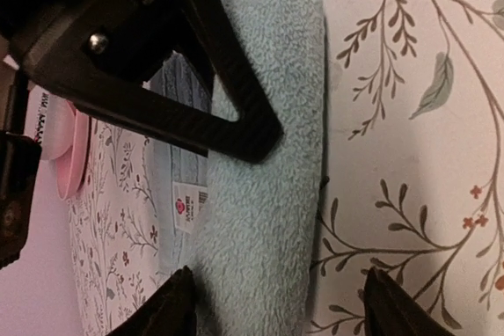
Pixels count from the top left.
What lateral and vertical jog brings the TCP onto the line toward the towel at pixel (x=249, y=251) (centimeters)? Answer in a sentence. For a straight-on approach to the towel at pixel (x=249, y=251), shift the end effector 1.1 centimeters left and 0.7 centimeters up.
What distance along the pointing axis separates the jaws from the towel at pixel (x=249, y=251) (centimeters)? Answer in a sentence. Projected onto the approach axis, the distance from the fingertips to the towel at pixel (x=249, y=251) comes to 1.0 centimeters.
